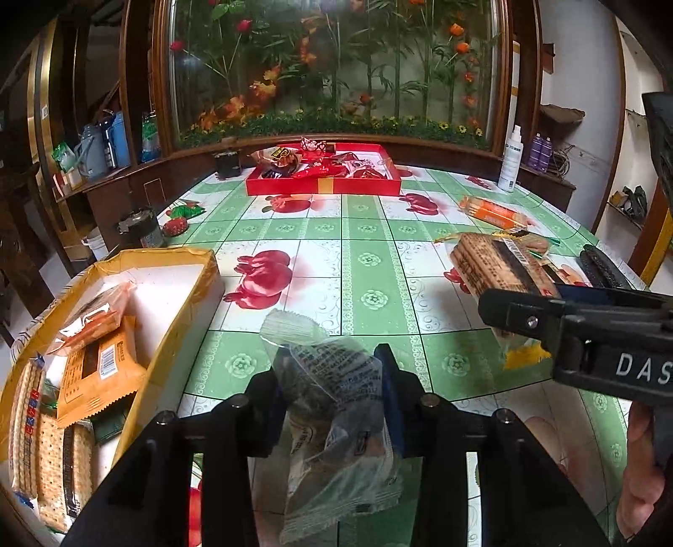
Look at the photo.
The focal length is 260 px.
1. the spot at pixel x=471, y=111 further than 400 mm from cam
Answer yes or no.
yes
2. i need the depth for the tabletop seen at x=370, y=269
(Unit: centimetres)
25.1 cm
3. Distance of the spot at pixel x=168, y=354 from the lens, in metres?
0.125 m
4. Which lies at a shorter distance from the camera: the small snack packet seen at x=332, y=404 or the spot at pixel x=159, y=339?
the small snack packet seen at x=332, y=404
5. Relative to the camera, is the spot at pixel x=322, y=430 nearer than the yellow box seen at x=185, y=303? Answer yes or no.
yes
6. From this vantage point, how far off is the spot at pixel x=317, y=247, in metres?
0.281 m
